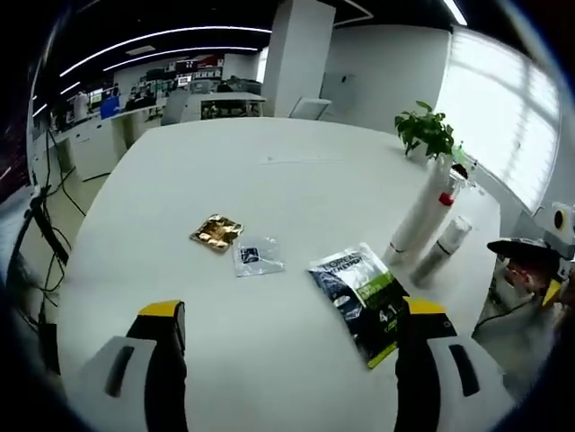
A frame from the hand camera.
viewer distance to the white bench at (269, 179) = 41.6 cm
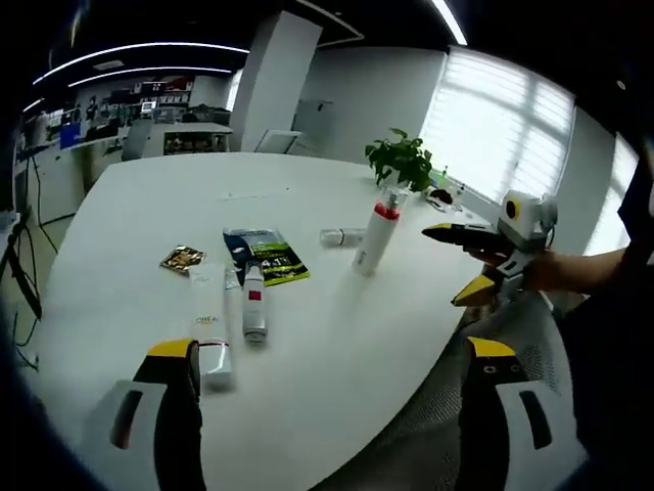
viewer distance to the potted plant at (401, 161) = 94.7 cm
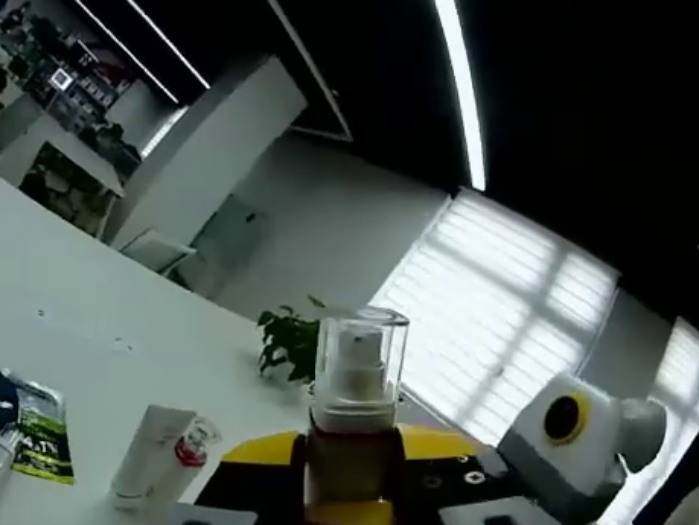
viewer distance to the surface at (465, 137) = 208.5 cm
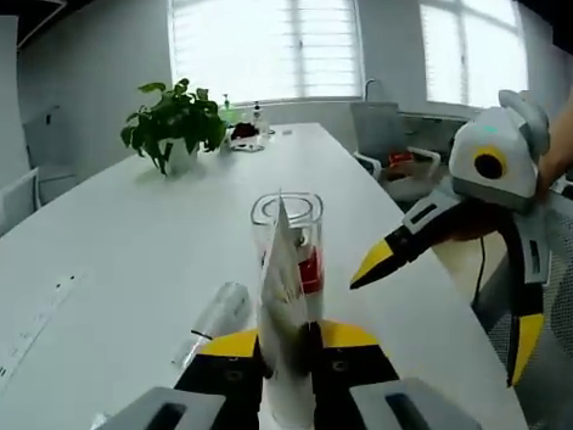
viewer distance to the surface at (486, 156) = 13.3 cm
